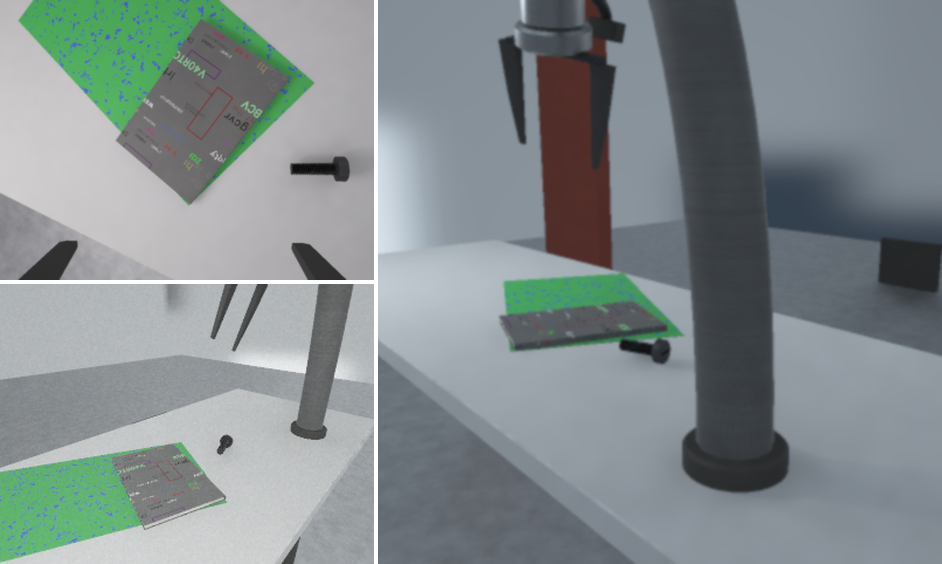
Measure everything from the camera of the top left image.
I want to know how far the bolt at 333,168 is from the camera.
The bolt at 333,168 lies at roughly 32.8 centimetres from the camera.
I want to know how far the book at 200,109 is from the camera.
The book at 200,109 lies at roughly 38.0 centimetres from the camera.
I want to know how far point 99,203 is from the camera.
Point 99,203 lies at roughly 43.0 centimetres from the camera.
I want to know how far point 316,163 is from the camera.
Point 316,163 lies at roughly 35.2 centimetres from the camera.
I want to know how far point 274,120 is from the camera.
Point 274,120 lies at roughly 36.5 centimetres from the camera.
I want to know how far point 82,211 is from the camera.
Point 82,211 lies at roughly 43.8 centimetres from the camera.
